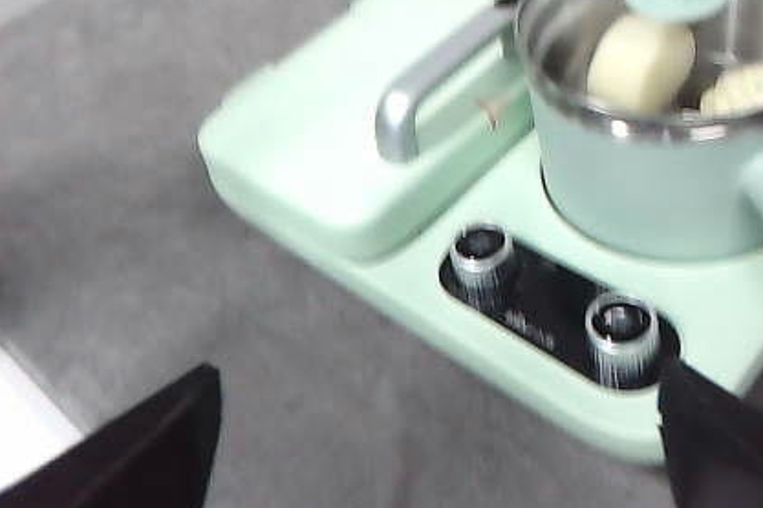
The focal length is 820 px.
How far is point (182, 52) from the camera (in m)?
0.76
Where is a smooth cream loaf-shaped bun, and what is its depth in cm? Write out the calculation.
Location: (643, 61)
Opposite edges: (593, 55), (686, 75)
Span in pixels = √((686 - 593)² + (75 - 55)²) = 95 px
Actual span ≈ 5.0 cm
Distance from the camera = focal length × actual span / span in pixels = 820 × 5.0 / 95 = 43.2 cm
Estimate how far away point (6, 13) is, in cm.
143.3
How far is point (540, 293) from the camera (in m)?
0.42
